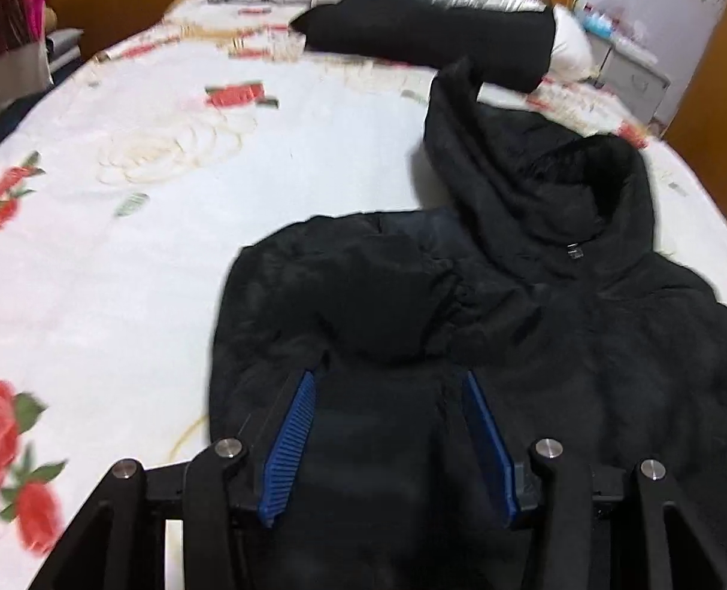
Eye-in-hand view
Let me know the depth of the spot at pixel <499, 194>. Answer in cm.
approximately 27 cm
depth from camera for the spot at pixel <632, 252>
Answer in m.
approximately 0.26 m
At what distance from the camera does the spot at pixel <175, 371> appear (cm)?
approximately 20 cm
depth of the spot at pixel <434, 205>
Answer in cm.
approximately 33 cm
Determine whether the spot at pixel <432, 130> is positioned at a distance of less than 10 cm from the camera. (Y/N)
N
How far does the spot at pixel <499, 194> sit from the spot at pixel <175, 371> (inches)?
approximately 10 in
